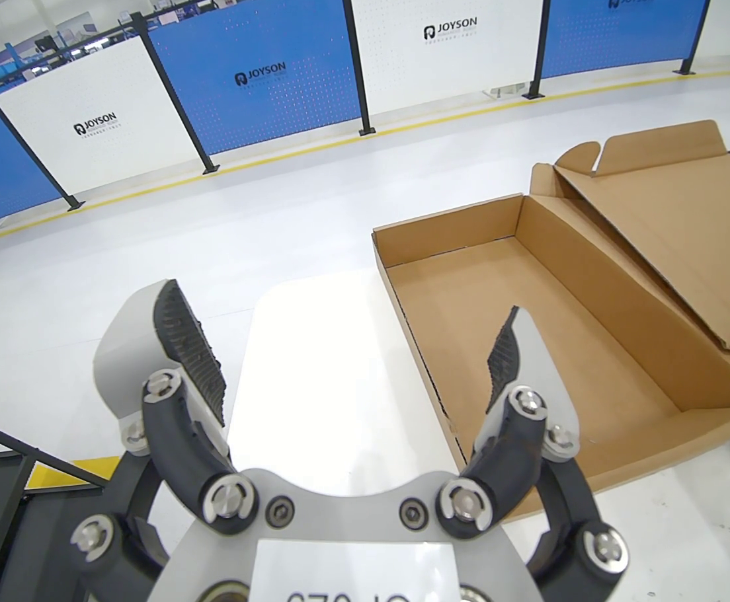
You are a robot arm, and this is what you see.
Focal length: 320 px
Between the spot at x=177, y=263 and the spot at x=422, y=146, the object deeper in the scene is the spot at x=422, y=146.
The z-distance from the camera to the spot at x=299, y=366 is one foot.
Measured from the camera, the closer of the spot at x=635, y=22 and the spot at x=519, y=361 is the spot at x=519, y=361.
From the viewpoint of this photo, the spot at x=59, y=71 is six feet away.
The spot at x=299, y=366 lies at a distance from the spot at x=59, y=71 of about ten feet.
